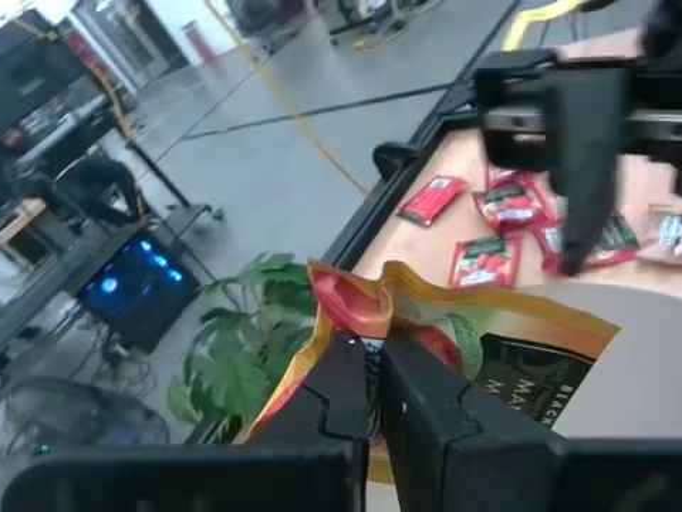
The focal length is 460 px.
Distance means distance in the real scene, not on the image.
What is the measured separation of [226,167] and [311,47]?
2139 millimetres

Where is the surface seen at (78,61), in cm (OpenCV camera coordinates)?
(-141.9, -105.0, 241.9)

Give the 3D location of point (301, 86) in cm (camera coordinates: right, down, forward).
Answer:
(-37.0, -158.7, 429.8)

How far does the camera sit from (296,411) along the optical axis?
2.58 inches

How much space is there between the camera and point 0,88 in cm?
232.6

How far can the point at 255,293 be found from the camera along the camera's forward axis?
391 mm

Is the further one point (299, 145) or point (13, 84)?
point (299, 145)

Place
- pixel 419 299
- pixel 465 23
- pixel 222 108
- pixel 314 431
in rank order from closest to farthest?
pixel 314 431, pixel 419 299, pixel 465 23, pixel 222 108

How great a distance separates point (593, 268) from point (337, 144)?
2.729 m

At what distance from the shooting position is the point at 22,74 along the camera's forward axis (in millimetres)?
2334

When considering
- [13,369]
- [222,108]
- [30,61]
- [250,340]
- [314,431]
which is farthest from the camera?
[222,108]

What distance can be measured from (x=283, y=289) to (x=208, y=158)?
13.511 ft

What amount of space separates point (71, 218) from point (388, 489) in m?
3.007

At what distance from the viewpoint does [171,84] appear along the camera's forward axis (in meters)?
5.996

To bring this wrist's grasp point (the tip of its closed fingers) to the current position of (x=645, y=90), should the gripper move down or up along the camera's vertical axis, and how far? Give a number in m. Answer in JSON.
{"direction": "up", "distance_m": 0.083}

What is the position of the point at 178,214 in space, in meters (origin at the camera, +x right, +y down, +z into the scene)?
(-1.151, -0.296, 3.203)

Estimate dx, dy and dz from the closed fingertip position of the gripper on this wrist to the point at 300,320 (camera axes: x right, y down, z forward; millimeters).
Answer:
(-40, 34, 274)

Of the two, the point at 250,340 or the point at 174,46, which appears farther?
the point at 174,46

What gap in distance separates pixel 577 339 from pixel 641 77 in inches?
4.49

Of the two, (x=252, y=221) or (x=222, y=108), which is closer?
(x=252, y=221)

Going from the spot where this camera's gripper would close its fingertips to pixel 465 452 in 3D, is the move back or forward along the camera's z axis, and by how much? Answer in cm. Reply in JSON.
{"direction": "back", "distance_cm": 5.6}

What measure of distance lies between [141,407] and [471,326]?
2.155 m

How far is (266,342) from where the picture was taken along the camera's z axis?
0.373m

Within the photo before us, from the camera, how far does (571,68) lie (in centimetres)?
18.1

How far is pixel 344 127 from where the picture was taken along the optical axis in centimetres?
313.4

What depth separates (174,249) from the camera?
9.167ft

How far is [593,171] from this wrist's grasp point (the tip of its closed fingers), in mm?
105
